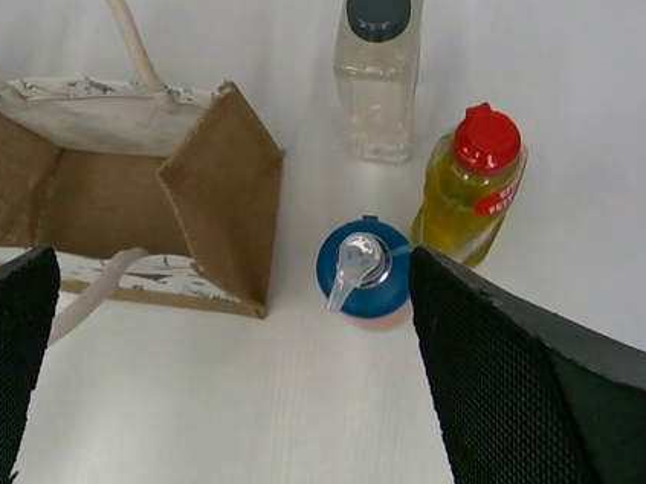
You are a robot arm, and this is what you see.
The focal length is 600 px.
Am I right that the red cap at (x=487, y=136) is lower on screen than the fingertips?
No.

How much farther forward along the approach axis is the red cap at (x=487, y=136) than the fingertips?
Around 0.106 m to go.

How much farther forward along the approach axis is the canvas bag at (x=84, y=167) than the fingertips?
Around 0.277 m to go.

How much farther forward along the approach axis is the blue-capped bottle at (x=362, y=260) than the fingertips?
Around 0.073 m to go.

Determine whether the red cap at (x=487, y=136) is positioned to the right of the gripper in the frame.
Yes.

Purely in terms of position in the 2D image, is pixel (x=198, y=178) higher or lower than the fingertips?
In the 2D image, pixel (x=198, y=178) appears higher than the fingertips.

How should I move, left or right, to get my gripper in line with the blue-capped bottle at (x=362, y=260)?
Right, judging by the image.

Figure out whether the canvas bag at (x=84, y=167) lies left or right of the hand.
Pretty sure it's left.

